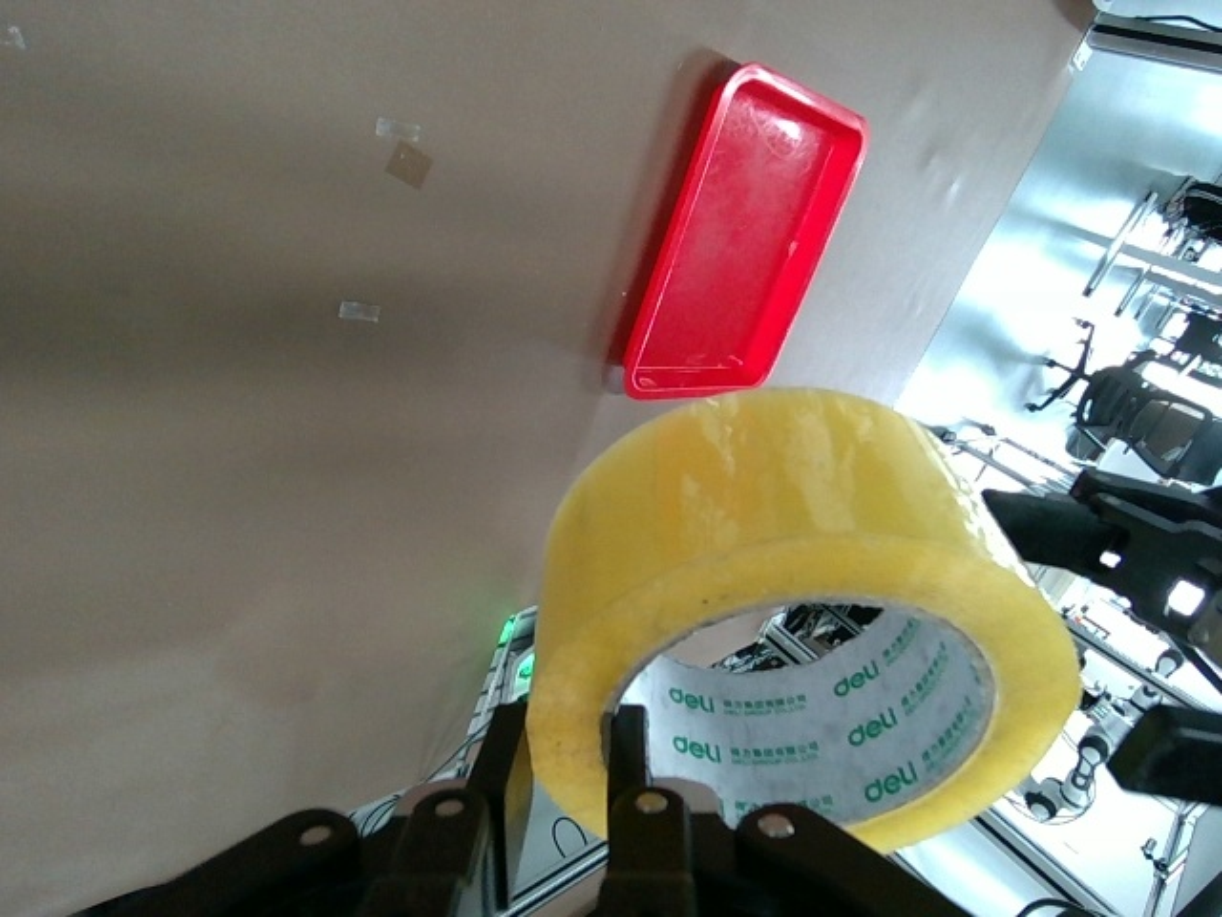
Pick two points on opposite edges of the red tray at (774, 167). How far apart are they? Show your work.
Physical size ≈ 33.3 cm
Edge pixels: (680, 397), (804, 88)
Apparent size = √((804 − 680)² + (397 − 88)²) = 333 px
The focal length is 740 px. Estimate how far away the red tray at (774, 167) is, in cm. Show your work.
Depth = focal length × physical size ÷ apparent size = 740 × 33.3 ÷ 333 = 74.0 cm
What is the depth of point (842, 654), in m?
0.20
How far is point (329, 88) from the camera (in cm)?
46.2
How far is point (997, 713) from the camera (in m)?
0.15
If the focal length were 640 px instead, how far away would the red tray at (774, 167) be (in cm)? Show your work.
Depth = focal length × physical size ÷ apparent size = 640 × 33.3 ÷ 333 = 64.0 cm
